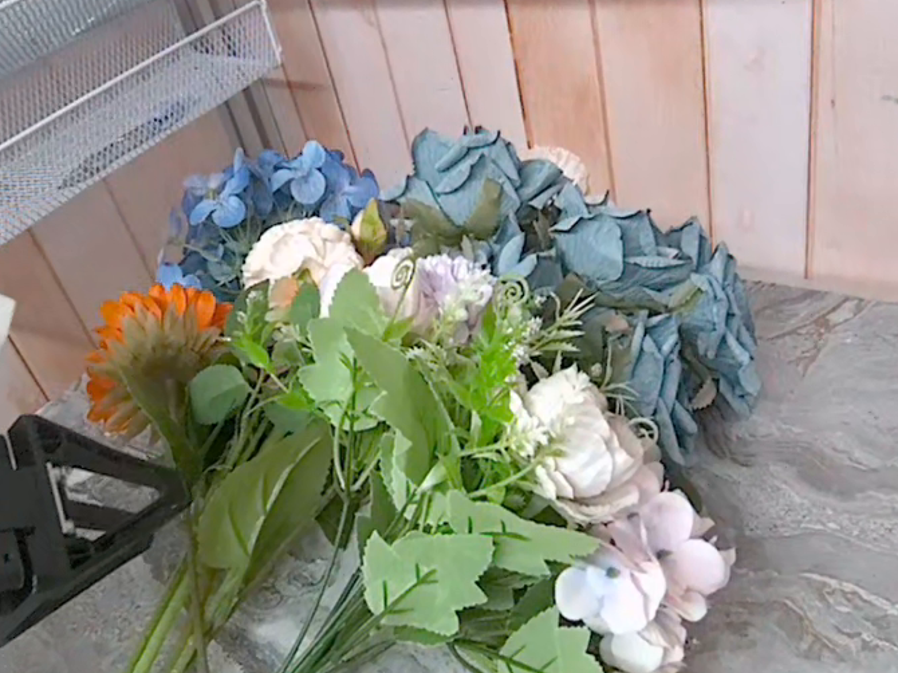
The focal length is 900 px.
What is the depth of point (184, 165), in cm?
77.4
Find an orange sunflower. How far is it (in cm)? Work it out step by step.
Pixel: (162, 327)
Edges: (97, 342), (196, 373)
Apparent size = sqrt((196 - 97)^2 + (373 - 342)^2) = 104 px
Physical size ≈ 6.1 cm
Distance = focal length * physical size / apparent size = 900 * 6.1 / 104 = 52.8 cm
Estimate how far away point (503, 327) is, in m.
0.348
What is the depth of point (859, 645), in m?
0.356
